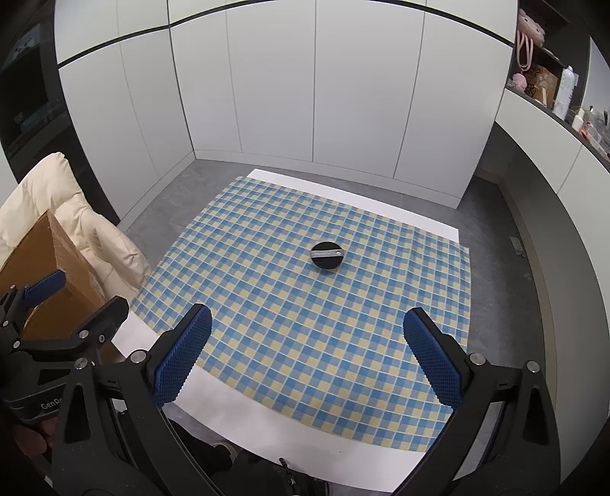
<question>closest to cam between pixel column 495, row 140 and pixel column 271, row 60?</question>
<answer>pixel column 271, row 60</answer>
<question>Need depth of pixel column 350, row 90 from the camera. Give it in centimetres.</question>
<answer>approx. 92.8 cm</answer>
<question>depth of pixel column 243, row 110
Give it in centimetres.</question>
<answer>approx. 116.0 cm</answer>
